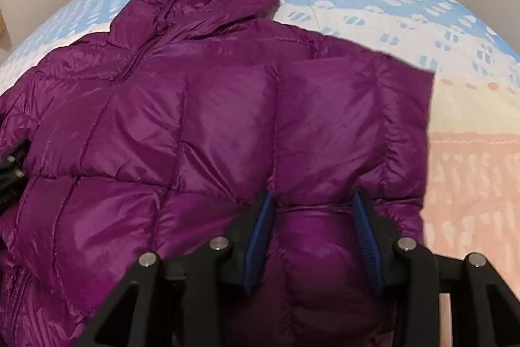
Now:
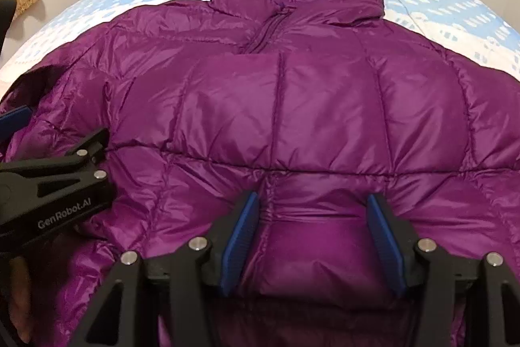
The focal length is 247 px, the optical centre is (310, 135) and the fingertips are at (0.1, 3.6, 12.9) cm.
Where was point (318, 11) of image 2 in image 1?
[184, 27]
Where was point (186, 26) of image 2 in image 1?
[82, 64]
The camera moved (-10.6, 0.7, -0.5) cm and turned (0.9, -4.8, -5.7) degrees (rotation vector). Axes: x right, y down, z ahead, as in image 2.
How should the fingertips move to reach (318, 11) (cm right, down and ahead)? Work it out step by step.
In image 1: (184, 27)
Lens distortion: too large to triangulate
Estimated depth ~ 23.0 cm
Right of the camera ~ 0.9 cm
Down from the camera ~ -12.6 cm
Offset = (right, down, depth) - fingertips = (0.9, -12.6, 23.0) - (0.1, 3.6, 12.9) = (0.8, -16.2, 10.1) cm
If I closed now, would that point be between the fingertips? no
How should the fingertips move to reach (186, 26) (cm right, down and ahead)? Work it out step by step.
In image 1: (82, 64)
Lens distortion: too large to triangulate
Estimated depth ~ 20.1 cm
Right of the camera ~ -12.1 cm
Down from the camera ~ -10.6 cm
Offset = (right, down, depth) - fingertips = (-12.1, -10.6, 20.1) - (0.1, 3.6, 12.9) = (-12.2, -14.2, 7.2) cm
If I closed now, would that point be between the fingertips? no
